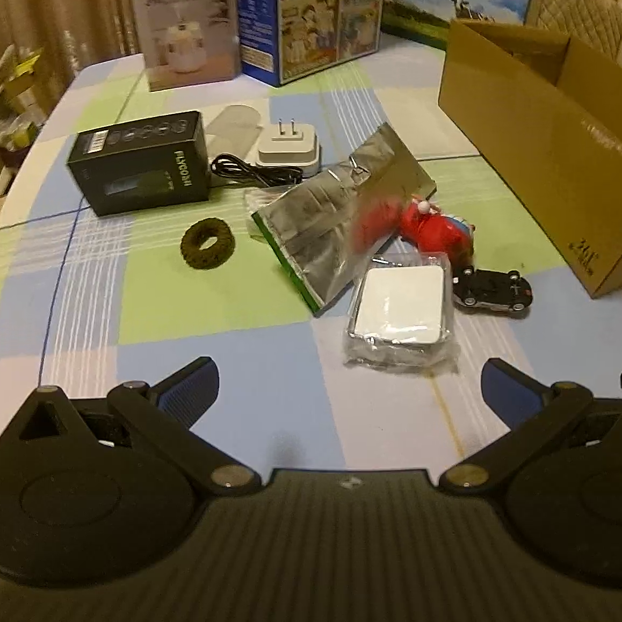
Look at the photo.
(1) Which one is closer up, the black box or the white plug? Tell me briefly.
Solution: The black box is in front.
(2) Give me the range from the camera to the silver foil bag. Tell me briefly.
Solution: 289 millimetres, roughly.
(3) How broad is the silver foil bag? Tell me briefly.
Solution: Roughly 77 millimetres.
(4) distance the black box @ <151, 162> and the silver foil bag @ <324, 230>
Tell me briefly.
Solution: Roughly 170 millimetres in a straight line.
